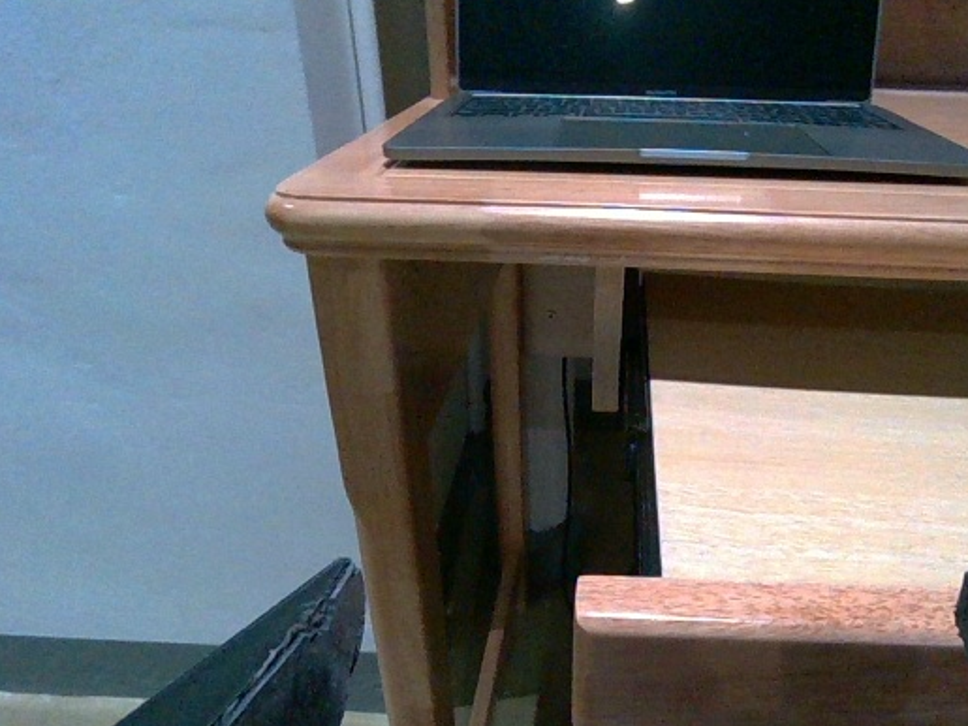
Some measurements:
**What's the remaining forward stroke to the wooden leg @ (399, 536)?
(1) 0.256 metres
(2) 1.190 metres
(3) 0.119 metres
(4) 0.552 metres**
(1)

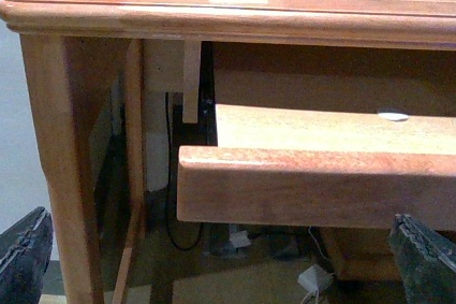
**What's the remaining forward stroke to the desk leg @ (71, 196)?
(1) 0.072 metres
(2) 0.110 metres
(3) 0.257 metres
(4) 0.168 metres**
(3)

